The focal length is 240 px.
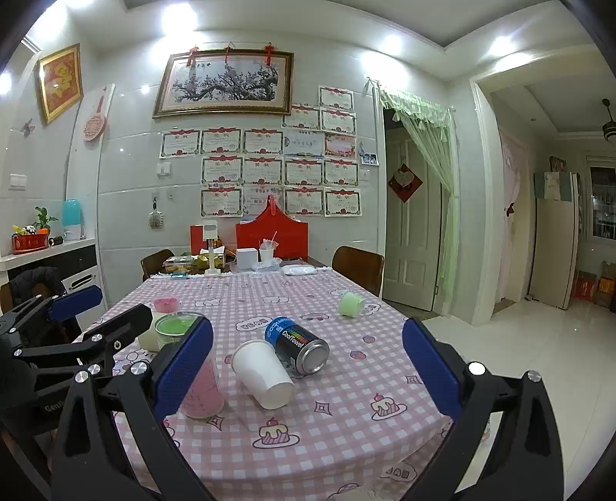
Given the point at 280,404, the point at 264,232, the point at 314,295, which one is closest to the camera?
the point at 280,404

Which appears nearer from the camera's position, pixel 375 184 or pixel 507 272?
pixel 375 184

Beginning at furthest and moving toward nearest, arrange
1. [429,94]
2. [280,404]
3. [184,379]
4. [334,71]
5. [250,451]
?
[429,94]
[334,71]
[280,404]
[250,451]
[184,379]

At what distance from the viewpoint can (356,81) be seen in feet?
4.982

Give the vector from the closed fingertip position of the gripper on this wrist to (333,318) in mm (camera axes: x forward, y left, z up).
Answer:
(441, -64, -128)

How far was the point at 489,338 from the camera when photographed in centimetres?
151.0

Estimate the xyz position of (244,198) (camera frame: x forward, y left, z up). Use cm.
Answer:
(144.8, 39.5, 33.6)

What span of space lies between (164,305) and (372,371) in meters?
0.442

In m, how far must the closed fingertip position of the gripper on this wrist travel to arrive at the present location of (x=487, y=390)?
0.098

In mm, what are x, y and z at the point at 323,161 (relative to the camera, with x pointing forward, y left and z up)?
(1550, -113, 620)

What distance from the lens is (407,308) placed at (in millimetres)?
2379

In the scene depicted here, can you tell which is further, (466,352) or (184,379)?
(466,352)

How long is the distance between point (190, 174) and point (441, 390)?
158.4 cm

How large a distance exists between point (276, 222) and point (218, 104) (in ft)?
3.014

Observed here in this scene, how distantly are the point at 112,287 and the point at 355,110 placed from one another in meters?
2.211

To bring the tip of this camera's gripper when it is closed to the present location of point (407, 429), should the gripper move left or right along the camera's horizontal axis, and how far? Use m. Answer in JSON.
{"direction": "right", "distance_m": 0.124}

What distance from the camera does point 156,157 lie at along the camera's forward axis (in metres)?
1.242

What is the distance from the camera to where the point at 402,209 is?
2.400 metres

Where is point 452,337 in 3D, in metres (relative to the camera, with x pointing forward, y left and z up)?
(1.654, -1.235, -0.726)

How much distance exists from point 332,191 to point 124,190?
1449mm

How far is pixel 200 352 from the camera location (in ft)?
0.310

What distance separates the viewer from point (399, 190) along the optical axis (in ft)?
7.874

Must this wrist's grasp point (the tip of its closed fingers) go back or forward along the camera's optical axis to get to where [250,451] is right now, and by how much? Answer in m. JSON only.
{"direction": "forward", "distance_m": 0.061}

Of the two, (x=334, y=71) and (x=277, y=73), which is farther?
(x=334, y=71)

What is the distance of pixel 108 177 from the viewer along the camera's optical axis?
45.45 inches

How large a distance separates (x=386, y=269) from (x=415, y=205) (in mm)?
809

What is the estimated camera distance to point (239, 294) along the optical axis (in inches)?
29.15
